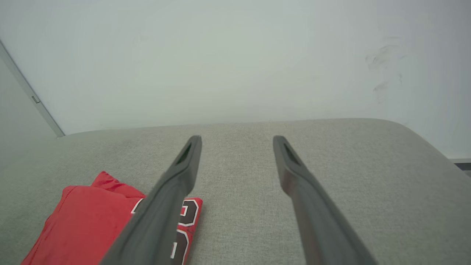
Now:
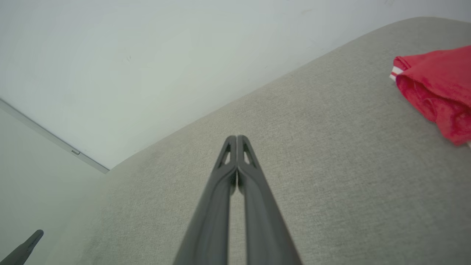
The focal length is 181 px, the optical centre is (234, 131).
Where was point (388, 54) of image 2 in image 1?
[369, 147]
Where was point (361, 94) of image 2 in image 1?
[340, 172]
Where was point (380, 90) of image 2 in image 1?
[356, 176]
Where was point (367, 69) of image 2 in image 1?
[350, 152]
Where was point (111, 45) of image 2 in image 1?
[131, 19]
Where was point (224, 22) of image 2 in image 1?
[246, 52]
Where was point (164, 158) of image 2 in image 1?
[137, 152]
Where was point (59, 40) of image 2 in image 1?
out of view
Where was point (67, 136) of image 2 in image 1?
[35, 80]
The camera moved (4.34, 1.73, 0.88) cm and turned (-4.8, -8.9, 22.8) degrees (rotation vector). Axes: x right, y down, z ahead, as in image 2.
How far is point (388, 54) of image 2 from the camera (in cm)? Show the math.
Match in image 1: (369, 147)
Lens distortion: too large to triangulate
Depth by eye ≈ 29.2 cm
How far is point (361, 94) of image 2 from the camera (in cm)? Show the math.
Match in image 1: (340, 172)
Lens distortion: small
With the camera's turn undone = (340, 172) rotated by (4.8, 8.9, -22.8) degrees = (386, 106)
Parallax in x = 386 − 361 = 25 px
Pixels from centre = 386 − 234 = 152 px
Depth = (focal length × move right − pixels from centre × move ahead) ÷ parallax = (181 × 4.34 − 152 × 0.88) ÷ 25 = (785.54 − 133.76) ÷ 25 = 651.78 ÷ 25 = 26.1 cm
